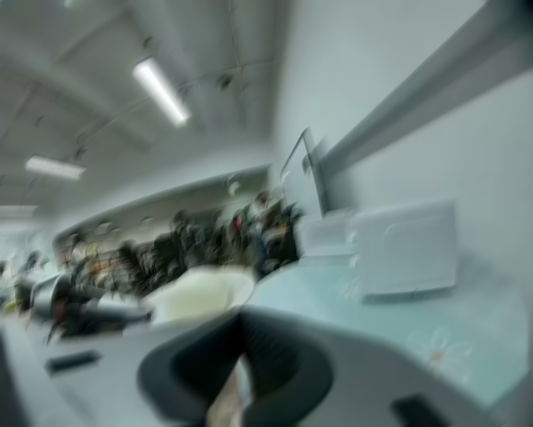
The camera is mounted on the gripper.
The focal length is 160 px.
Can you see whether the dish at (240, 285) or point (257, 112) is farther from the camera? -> point (257, 112)
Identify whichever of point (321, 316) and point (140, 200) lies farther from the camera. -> point (140, 200)
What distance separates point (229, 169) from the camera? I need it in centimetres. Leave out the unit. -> 342
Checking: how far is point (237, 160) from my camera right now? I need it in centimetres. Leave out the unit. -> 344
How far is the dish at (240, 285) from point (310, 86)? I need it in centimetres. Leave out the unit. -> 171
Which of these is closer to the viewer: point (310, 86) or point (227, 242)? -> point (310, 86)
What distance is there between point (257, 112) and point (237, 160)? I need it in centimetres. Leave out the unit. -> 110
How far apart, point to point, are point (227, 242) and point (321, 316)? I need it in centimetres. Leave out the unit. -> 481
